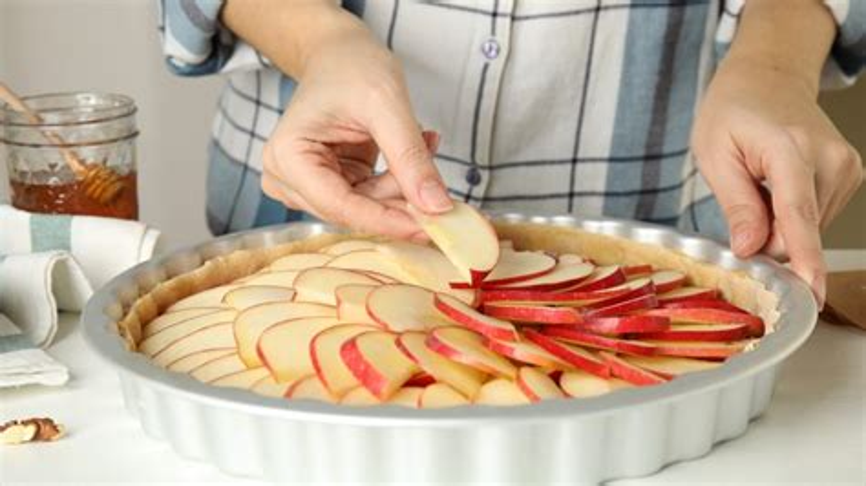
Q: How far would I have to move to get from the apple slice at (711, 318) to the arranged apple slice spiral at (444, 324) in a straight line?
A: 110 millimeters
